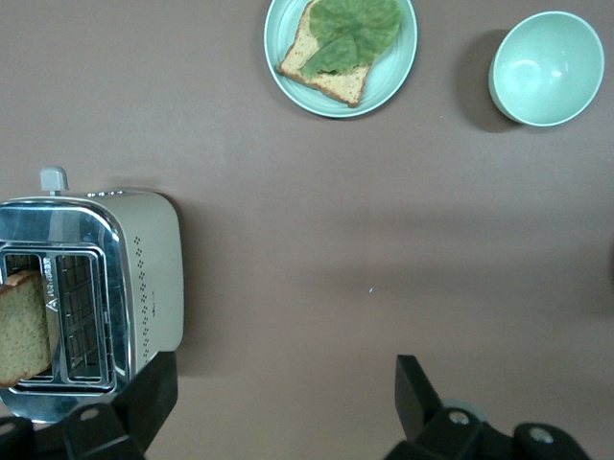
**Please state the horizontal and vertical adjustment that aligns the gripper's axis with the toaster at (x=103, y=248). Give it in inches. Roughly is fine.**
8 in left and 1 in up

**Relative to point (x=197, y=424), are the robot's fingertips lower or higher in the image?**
higher

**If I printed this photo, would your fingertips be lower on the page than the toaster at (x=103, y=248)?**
yes

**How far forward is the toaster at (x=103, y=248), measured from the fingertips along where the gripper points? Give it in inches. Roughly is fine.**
8 in

